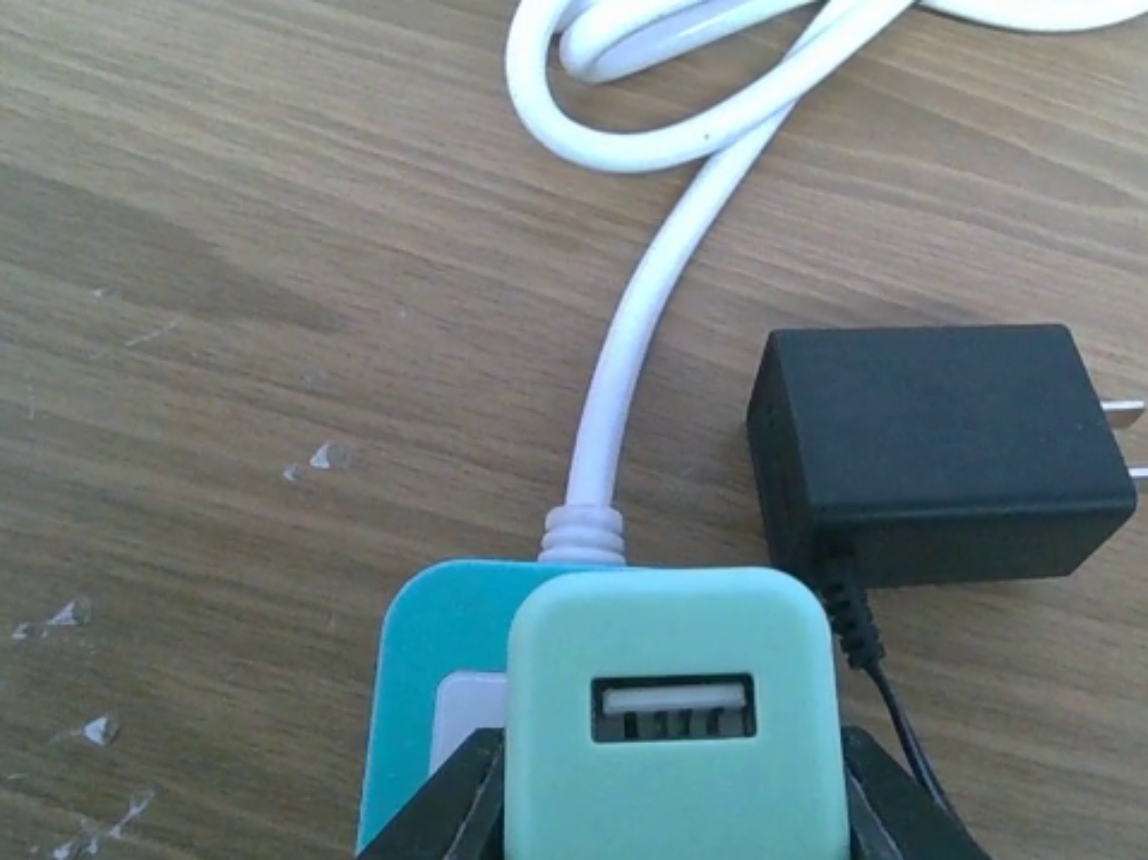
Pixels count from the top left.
Operator: Rotate the picture so its right edge becomes the top. Is the plug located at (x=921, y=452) now above or below the mint-green USB charger?
Robot: above
Operator: If pixel size alone were used to judge real size, would that method overestimate or underestimate the mint-green USB charger relative to the plug?
Robot: overestimate
Operator: Assuming the lens faces north, is the mint-green USB charger west or east of the plug?
Robot: west
